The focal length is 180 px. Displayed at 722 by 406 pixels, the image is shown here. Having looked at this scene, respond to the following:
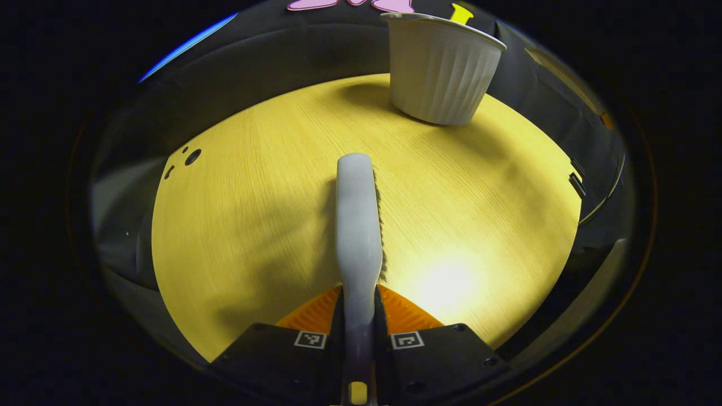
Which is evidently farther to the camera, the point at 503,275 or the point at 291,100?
the point at 291,100

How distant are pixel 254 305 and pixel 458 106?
0.337 meters

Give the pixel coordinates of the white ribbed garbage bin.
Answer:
(440, 73)

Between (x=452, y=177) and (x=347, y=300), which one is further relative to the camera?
(x=452, y=177)

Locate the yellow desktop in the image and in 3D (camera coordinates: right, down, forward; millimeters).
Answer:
[248,225], at (-107, 21, 148)

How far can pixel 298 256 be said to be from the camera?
139 mm

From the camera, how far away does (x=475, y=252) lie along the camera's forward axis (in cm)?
13.8

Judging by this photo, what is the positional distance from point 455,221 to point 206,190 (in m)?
0.285

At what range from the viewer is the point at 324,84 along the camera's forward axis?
0.274m

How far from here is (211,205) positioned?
0.514 feet

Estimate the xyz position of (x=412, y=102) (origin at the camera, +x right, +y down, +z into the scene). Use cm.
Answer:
(6.9, -15.5, 19.4)

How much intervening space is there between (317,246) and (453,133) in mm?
234

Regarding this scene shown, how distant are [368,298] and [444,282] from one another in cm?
7.0

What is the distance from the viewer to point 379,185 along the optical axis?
0.559 feet

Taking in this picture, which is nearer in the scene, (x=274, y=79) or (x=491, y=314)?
(x=491, y=314)

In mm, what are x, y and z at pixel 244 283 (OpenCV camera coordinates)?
(-105, 80, 125)

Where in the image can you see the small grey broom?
[357, 225]

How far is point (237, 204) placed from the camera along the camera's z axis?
6.21 inches

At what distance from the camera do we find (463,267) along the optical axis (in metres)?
0.133

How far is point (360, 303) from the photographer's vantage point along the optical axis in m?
0.102
